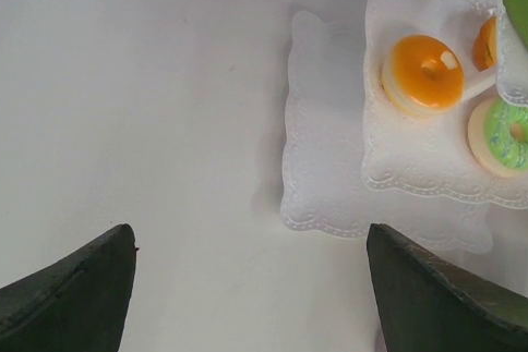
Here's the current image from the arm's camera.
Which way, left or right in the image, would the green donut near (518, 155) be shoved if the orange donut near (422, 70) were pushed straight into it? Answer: right
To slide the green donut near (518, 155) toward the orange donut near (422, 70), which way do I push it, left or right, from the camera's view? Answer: left
